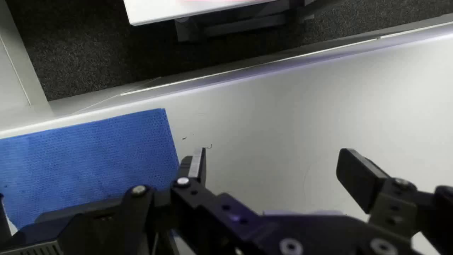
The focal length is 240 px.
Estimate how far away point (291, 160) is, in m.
0.34
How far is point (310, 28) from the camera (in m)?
1.17
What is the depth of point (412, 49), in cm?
30.5
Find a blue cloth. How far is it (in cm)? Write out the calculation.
Position in the image: (88, 152)
Opposite edges: (76, 125), (95, 201)
Size in the image = √((95 - 76)² + (201 - 125)²) = 78 px
Actual size ≈ 11.3 cm
Depth = focal length · actual size / size in the image = 240 · 11.3 / 78 = 34.8 cm
